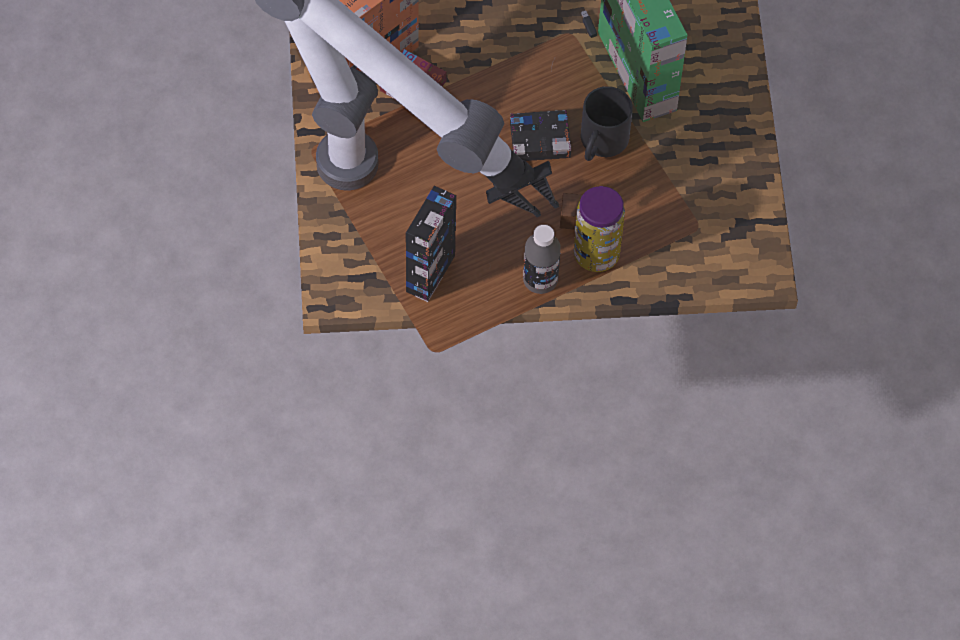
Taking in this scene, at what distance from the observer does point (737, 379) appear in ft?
18.410

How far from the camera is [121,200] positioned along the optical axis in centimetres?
576.6

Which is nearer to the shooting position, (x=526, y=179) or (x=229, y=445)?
(x=526, y=179)

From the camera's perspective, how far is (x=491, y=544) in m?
5.446

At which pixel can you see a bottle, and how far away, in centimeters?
(541, 260), 464.6 centimeters

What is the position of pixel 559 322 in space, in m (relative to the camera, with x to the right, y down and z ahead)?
(0.146, 0.005, 5.661)

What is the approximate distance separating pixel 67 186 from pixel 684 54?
4.948ft

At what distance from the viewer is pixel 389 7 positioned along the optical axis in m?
4.770

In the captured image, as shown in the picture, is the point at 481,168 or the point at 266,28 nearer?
the point at 481,168

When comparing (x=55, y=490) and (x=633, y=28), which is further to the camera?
(x=55, y=490)

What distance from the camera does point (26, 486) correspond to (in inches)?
215.86

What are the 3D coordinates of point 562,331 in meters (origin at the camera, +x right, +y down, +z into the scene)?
(0.152, 0.021, 5.652)

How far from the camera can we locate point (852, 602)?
17.737 feet

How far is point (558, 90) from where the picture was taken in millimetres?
4910

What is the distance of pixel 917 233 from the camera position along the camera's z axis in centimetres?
576.5

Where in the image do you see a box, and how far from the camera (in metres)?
[540, 135], 4.836 metres

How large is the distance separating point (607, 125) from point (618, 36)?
142 mm

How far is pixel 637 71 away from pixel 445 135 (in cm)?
45.1

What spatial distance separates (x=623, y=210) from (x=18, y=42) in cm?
173.0
